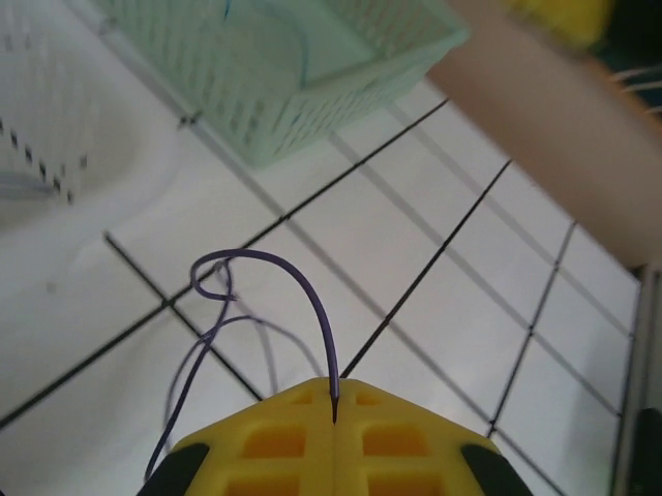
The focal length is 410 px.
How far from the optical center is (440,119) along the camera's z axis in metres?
0.446

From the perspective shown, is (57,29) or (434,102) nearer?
(57,29)

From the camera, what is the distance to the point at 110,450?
0.181 meters

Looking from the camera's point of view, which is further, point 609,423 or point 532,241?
point 532,241

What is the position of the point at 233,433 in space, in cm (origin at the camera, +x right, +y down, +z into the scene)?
(-1.6, 3.0, 6.7)

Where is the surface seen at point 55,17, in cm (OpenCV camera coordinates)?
(-10.3, -8.8, 15.3)

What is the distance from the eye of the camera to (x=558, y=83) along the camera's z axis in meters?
0.451

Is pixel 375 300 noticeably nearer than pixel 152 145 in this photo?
No

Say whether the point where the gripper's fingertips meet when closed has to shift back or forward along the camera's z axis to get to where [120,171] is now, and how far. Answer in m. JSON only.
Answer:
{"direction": "forward", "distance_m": 0.047}

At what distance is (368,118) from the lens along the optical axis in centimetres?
39.1

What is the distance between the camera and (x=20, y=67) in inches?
7.01

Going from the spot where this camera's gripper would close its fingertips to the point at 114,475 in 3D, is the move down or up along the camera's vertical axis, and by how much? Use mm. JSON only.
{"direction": "down", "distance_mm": 64}

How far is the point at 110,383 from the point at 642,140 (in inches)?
20.97

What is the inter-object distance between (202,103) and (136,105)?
0.509 feet

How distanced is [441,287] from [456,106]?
11.92 inches

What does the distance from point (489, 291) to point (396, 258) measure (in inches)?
3.61

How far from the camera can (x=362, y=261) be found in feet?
0.977

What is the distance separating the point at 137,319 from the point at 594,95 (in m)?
0.492

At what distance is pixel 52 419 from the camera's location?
0.581ft

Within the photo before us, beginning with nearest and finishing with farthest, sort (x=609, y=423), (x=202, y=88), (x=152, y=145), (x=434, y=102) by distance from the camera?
(x=152, y=145), (x=202, y=88), (x=609, y=423), (x=434, y=102)

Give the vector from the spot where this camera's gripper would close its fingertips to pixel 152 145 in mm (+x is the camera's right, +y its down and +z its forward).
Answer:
(-63, -71, 49)

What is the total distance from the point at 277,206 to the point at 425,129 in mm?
212

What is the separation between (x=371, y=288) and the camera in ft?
0.948

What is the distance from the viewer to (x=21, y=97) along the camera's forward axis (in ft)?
0.630

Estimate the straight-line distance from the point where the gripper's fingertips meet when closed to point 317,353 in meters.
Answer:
0.156

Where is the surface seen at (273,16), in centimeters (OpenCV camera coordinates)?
(-5.5, -23.2, 40.1)

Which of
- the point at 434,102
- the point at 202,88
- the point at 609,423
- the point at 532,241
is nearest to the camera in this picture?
the point at 202,88
